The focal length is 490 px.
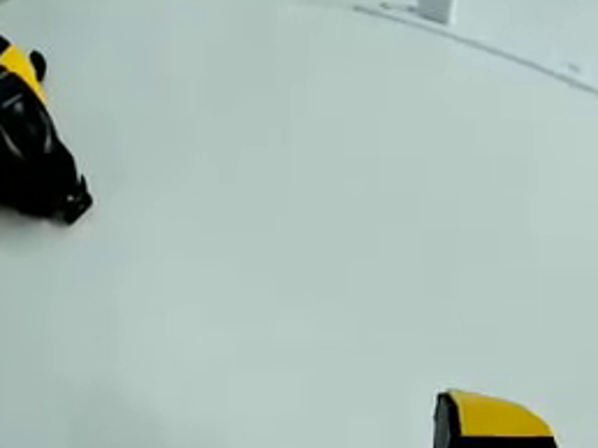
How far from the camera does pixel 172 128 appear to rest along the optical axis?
1.130 feet

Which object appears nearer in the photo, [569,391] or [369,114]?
[569,391]

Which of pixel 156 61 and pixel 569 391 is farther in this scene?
pixel 156 61

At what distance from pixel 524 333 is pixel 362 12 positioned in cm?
40.2

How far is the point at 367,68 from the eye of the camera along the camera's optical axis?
0.420 m

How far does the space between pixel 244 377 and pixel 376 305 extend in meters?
0.077

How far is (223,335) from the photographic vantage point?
233mm

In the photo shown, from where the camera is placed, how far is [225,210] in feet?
0.955

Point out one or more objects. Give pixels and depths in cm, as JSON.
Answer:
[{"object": "tape measure", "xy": [22, 147], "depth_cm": 24.4}]

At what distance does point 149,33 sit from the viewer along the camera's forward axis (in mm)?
458

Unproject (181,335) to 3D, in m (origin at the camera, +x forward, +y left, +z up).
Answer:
(0.231, 0.055, -0.055)

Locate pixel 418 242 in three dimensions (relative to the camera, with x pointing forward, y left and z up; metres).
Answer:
(0.283, -0.070, -0.012)

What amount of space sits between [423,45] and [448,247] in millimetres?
264

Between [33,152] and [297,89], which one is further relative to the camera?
[297,89]

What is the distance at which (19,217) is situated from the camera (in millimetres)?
274

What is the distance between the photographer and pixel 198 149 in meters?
0.329

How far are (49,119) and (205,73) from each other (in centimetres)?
17.5

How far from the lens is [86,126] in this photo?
0.343 metres
